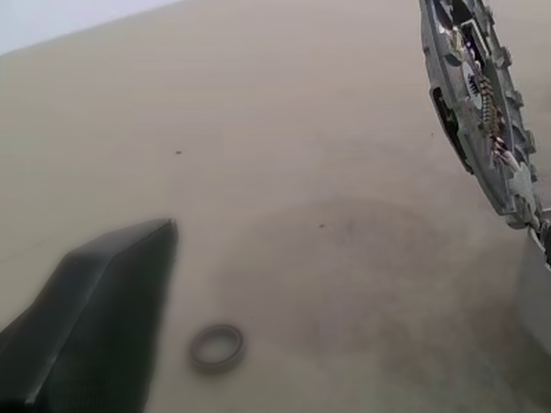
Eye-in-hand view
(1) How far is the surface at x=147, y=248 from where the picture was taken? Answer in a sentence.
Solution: The z-distance from the camera to the surface at x=147, y=248 is 9.1 centimetres.
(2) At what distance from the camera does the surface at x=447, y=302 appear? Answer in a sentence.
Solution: Relative to the camera, the surface at x=447, y=302 sits at a depth of 19.9 centimetres.
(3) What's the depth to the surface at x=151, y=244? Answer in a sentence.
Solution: Measured from the camera, the surface at x=151, y=244 is 9.3 centimetres away.
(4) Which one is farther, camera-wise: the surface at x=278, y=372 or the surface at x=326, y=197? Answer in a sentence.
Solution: Checking the surface at x=278, y=372 against the surface at x=326, y=197, the farther from the camera turns out to be the surface at x=326, y=197.
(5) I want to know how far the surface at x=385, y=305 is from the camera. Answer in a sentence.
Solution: The surface at x=385, y=305 has a depth from the camera of 20.6 centimetres.
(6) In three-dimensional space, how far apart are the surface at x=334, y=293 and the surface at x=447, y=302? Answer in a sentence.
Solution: The Euclidean distance from the surface at x=334, y=293 to the surface at x=447, y=302 measures 4.4 centimetres.
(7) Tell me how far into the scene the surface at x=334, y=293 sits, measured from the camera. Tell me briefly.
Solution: The depth of the surface at x=334, y=293 is 21.6 centimetres.
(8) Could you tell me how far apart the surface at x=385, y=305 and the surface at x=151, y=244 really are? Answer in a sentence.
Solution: The actual distance between the surface at x=385, y=305 and the surface at x=151, y=244 is close to 13.3 centimetres.
